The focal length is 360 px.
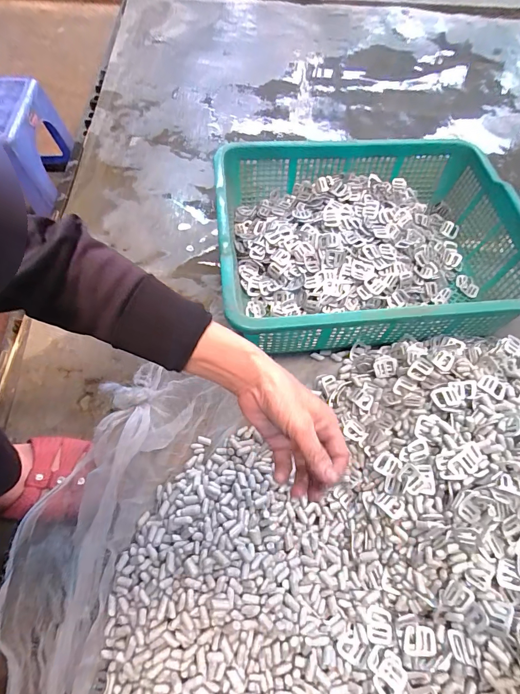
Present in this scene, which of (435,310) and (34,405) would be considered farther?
(34,405)

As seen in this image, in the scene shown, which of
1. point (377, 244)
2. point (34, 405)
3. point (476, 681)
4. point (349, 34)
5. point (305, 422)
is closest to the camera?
point (305, 422)

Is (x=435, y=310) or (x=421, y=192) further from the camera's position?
(x=421, y=192)

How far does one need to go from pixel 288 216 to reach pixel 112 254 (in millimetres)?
410

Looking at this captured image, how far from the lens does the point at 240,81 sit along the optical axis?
0.978 m

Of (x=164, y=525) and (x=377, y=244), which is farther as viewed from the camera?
(x=377, y=244)

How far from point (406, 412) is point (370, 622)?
9.77 inches

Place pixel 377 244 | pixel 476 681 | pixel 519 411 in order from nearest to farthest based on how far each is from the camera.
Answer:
pixel 476 681 < pixel 519 411 < pixel 377 244

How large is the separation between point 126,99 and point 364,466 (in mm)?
987

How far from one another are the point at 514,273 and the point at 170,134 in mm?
778

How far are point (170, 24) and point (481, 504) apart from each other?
5.109 feet

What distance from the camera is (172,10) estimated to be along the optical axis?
118.4 centimetres

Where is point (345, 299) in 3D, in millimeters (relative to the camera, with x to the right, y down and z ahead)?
(140, -76, 579)

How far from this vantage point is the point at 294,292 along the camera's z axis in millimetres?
576

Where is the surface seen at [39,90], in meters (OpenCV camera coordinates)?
(-0.471, -0.547, 0.822)

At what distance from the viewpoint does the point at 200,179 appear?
0.781m

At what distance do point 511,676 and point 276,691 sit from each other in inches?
9.34

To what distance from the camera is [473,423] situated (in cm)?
42.9

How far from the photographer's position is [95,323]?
12.57 inches

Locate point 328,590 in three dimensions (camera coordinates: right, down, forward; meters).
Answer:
(0.077, 0.275, 0.388)

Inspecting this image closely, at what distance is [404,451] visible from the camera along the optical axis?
43.5 cm

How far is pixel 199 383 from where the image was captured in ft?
1.682

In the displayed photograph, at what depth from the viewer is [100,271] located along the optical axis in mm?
307
